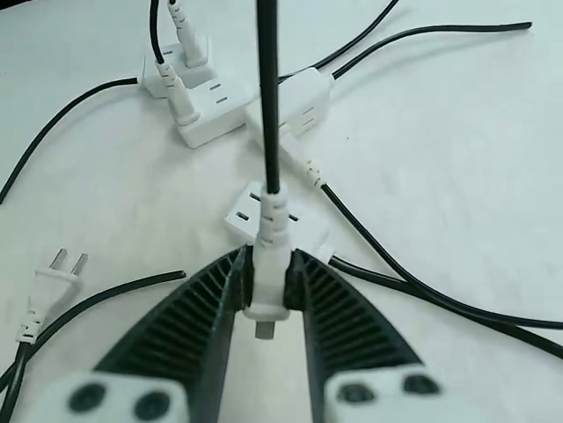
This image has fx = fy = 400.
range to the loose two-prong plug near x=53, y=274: 227 mm.
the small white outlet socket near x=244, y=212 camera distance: 196 mm.
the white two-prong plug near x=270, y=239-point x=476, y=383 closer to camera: The white two-prong plug near x=270, y=239.
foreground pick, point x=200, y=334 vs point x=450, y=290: Point x=200, y=334.
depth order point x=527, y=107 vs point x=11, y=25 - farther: Point x=11, y=25.
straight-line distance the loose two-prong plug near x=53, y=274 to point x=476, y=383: 225 mm.
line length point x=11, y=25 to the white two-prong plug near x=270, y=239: 354 mm.
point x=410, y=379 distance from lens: 78 mm.
